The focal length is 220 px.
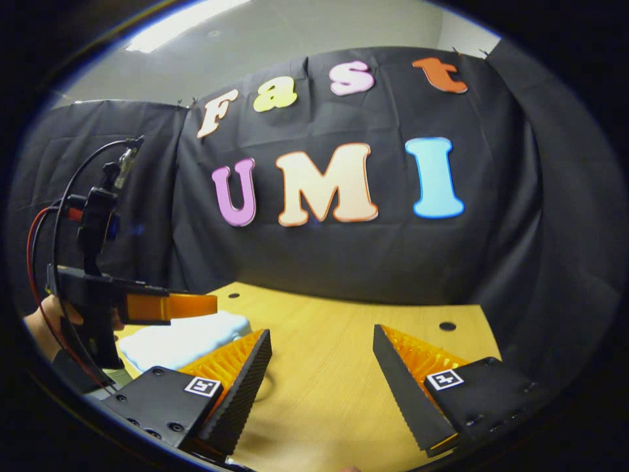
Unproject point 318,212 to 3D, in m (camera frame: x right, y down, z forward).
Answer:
(0.016, -0.099, 0.784)

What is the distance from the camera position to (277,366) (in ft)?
1.403

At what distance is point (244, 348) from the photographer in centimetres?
11.0

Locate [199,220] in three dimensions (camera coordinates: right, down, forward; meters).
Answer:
(-0.629, -0.099, 1.034)

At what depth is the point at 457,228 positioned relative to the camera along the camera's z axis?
59.9 cm

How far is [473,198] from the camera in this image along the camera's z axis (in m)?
0.563

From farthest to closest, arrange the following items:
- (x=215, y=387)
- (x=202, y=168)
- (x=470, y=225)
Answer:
(x=202, y=168), (x=470, y=225), (x=215, y=387)

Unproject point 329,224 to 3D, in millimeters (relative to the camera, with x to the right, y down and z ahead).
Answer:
(57, -48, 776)

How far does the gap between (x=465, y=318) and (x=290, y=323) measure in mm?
586

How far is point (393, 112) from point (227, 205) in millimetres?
844

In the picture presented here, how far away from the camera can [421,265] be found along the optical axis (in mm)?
662

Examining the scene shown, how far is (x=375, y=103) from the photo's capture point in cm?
65.7

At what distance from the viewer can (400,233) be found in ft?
2.237

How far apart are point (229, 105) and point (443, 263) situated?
1.359m

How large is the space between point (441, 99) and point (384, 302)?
3.080ft

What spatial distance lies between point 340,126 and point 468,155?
0.497m

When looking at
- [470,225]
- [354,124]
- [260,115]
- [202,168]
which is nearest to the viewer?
[470,225]

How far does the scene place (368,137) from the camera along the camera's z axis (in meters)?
0.687

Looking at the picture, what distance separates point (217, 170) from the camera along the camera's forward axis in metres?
0.934

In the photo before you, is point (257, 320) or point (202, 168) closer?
point (257, 320)

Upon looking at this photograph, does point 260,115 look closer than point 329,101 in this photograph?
No

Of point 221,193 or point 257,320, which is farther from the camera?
point 221,193

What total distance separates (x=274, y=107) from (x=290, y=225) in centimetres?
64.6
